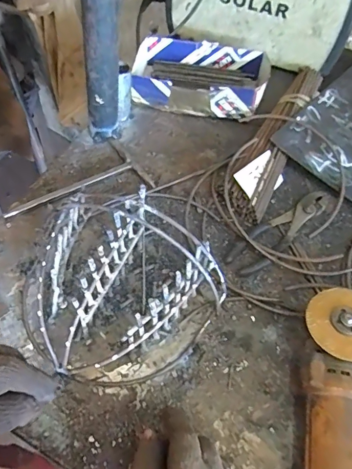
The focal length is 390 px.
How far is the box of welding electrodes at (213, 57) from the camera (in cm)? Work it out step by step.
Opposite edges: (131, 69), (267, 86)
Real span across the line of sight ≈ 25.5 cm
Apparent span = √((267 - 131)² + (86 - 69)²) = 137 px
Distance = focal length × real span / apparent span = 390 × 25.5 / 137 = 72.6 cm
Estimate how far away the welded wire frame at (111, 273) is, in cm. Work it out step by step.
Opposite edges: (23, 286), (226, 285)
Real span across the line of sight ≈ 24.0 cm
Apparent span = √((226 - 23)² + (286 - 285)²) = 203 px
Distance = focal length × real span / apparent span = 390 × 24.0 / 203 = 46.1 cm
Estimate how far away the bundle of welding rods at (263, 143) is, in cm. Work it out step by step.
Opposite edges: (305, 67), (240, 218)
Real span across the line of sight ≈ 27.7 cm
Apparent span = √((305 - 240)² + (218 - 67)²) = 164 px
Distance = focal length × real span / apparent span = 390 × 27.7 / 164 = 65.9 cm
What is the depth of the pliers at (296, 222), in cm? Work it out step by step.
Opposite edges: (236, 273), (327, 194)
Real span across the line of sight ≈ 17.4 cm
Apparent span = √((327 - 236)² + (273 - 194)²) = 121 px
Distance = focal length × real span / apparent span = 390 × 17.4 / 121 = 56.1 cm
